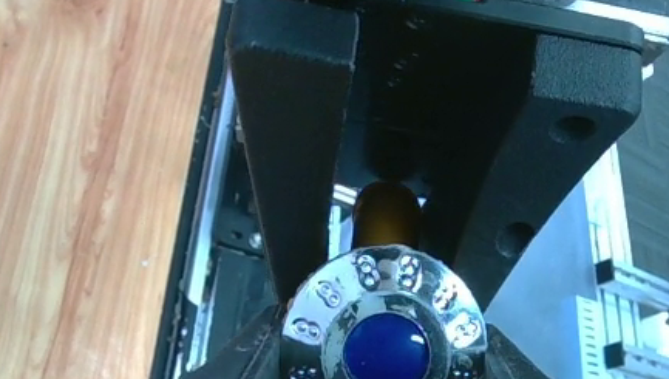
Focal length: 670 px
From the camera, how far is the surface at <87, 17>?
About 57.4 centimetres.
Tell me how far into the scene the surface at <153, 0> sits, measured from the camera.
About 61.8 centimetres.
What's the distance to the surface at <464, 359> from the camera position?
About 11.7 centimetres.
Tell me the distance from the viewpoint to the surface at <115, 31>.
About 58.3 centimetres.
Determine whether the surface at <546, 365> is positioned farther from the camera than the surface at <102, 183>. (yes/no)
Yes.
